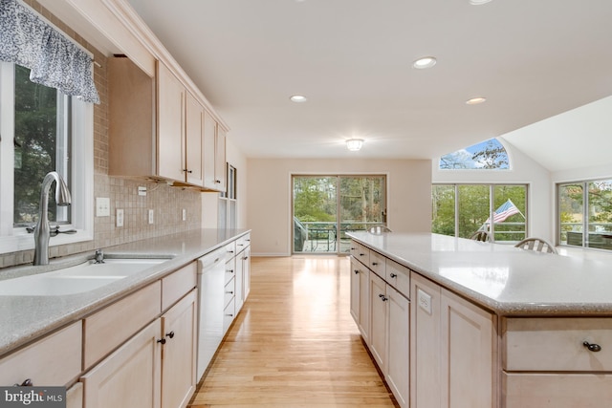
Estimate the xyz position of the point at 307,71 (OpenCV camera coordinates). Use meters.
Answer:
(0.01, -1.14, 2.36)

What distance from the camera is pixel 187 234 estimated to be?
265cm

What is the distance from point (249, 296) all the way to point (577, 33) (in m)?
3.84

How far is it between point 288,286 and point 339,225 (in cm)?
276

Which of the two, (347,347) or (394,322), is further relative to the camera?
(347,347)

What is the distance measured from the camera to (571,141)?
20.9 feet

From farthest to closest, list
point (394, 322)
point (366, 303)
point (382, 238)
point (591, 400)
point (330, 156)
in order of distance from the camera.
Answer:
point (330, 156) > point (382, 238) > point (366, 303) > point (394, 322) > point (591, 400)

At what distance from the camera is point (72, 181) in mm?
1589

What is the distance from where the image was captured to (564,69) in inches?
92.2

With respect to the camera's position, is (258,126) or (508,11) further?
(258,126)

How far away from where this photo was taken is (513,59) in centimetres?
218

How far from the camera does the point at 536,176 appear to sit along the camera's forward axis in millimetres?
7512

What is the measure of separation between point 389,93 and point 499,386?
8.59 feet

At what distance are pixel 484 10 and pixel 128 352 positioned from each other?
8.05ft

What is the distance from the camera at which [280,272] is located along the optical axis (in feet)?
15.7

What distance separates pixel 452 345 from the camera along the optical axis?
102cm

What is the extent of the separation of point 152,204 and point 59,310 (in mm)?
1747

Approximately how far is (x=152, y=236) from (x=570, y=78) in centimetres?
397

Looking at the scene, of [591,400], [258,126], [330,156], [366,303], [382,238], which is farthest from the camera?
[330,156]

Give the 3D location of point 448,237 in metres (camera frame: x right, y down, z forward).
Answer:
(1.31, 0.31, 2.54)

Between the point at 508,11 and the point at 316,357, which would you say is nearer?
the point at 508,11

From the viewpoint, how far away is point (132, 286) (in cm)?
94

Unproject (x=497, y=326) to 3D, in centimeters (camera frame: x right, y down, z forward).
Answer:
(57, 36, 82)
